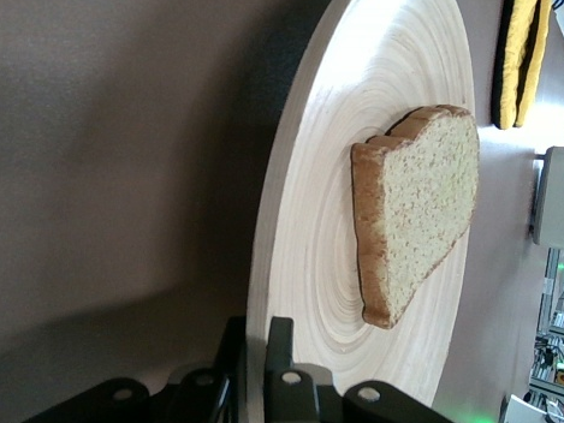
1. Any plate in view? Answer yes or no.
Yes
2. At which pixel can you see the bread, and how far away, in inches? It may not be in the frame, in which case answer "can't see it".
(x=416, y=213), 11 inches
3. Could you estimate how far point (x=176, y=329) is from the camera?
Approximately 7 inches
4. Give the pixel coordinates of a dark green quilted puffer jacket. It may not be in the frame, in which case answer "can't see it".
can't see it
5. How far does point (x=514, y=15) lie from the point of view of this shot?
Approximately 22 inches
